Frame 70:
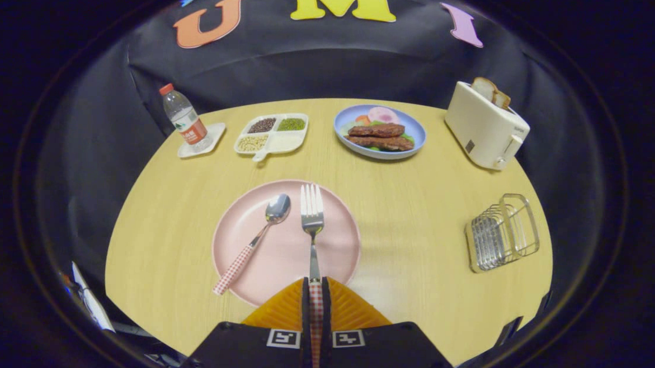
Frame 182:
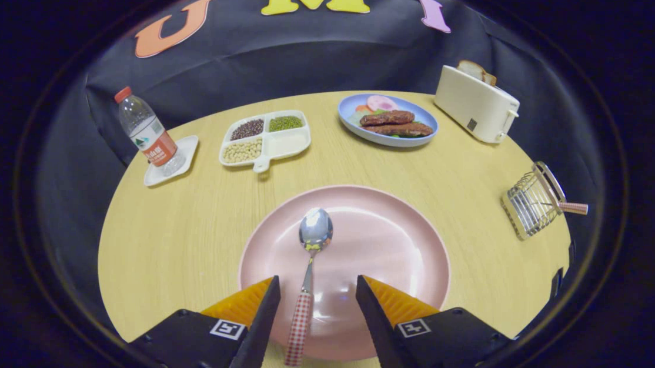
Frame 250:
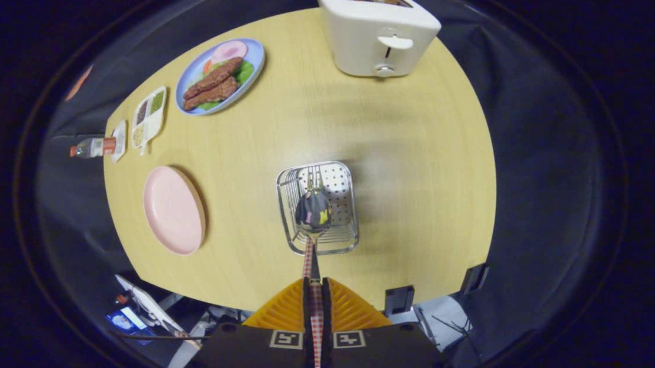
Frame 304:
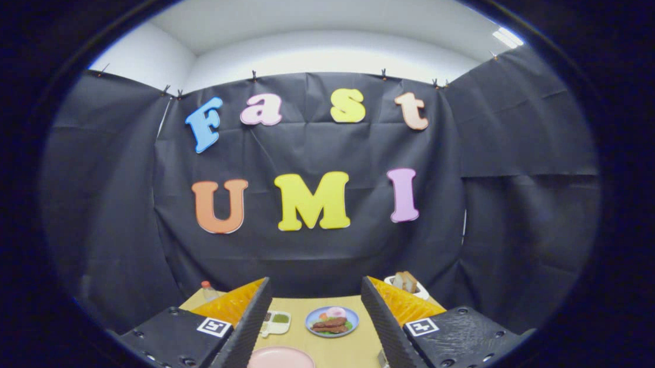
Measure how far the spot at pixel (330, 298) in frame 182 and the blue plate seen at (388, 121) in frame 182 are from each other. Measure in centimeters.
About 31.6 centimeters
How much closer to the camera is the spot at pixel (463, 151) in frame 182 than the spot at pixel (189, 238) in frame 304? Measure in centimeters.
44.9 centimeters
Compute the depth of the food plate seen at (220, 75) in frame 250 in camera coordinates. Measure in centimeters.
About 23.5 centimeters
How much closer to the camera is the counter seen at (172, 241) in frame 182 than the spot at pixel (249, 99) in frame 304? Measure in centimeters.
73.1 centimeters
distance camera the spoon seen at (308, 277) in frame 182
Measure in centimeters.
About 16.0 centimeters
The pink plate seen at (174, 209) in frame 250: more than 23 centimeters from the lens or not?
Yes
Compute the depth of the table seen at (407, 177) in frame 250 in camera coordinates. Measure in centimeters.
About 28.4 centimeters
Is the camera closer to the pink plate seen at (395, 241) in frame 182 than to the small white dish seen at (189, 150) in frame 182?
Yes
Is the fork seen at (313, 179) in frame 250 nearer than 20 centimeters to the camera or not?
No
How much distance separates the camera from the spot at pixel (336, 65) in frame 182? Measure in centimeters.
About 50.3 centimeters
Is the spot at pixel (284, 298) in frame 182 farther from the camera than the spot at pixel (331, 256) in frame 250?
No
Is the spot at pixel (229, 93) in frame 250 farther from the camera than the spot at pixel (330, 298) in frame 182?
Yes
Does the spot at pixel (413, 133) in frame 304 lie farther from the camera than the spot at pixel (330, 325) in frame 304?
Yes
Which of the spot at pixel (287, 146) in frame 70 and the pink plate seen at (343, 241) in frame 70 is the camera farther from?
The spot at pixel (287, 146) in frame 70
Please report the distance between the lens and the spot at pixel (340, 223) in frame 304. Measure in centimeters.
About 88.1 centimeters
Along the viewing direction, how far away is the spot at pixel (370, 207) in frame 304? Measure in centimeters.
About 89.7 centimeters
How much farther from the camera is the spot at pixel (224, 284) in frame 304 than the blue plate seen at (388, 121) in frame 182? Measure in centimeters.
46.0 centimeters
